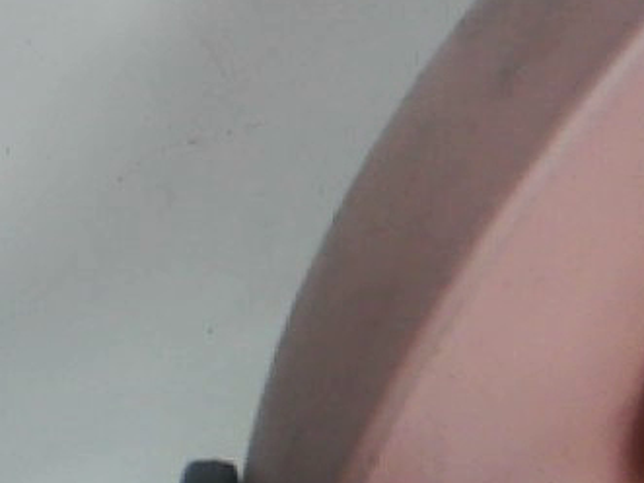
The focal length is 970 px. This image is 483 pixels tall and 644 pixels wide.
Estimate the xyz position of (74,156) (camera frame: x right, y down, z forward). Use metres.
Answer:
(-0.056, -0.019, 0.220)

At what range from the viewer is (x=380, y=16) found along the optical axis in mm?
259

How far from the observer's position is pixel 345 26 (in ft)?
0.827

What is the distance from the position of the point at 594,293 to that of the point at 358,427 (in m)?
0.075

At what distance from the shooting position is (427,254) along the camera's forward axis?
82 millimetres

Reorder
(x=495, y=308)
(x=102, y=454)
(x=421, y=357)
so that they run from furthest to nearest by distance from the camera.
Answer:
(x=102, y=454) > (x=495, y=308) > (x=421, y=357)

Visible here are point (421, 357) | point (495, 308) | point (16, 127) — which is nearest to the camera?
point (421, 357)

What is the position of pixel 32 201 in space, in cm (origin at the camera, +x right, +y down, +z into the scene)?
(-6.6, -0.9, 21.8)

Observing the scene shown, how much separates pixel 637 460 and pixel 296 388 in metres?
0.104

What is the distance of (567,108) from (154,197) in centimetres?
17.1

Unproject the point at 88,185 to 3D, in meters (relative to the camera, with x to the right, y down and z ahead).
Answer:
(-0.054, -0.013, 0.224)

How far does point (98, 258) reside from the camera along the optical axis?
0.759 ft

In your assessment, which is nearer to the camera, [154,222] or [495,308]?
[495,308]

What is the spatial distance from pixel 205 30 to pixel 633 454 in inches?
5.15

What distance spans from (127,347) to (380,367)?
0.172m

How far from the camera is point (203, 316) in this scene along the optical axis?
25.6 centimetres

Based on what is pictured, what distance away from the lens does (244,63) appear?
0.237 m

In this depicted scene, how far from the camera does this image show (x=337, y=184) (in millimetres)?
270

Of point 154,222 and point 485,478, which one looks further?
point 154,222

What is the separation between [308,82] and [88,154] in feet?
0.200

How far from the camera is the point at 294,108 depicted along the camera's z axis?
25.0 centimetres

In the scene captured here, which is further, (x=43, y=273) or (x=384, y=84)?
(x=384, y=84)

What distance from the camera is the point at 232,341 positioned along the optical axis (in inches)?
10.49
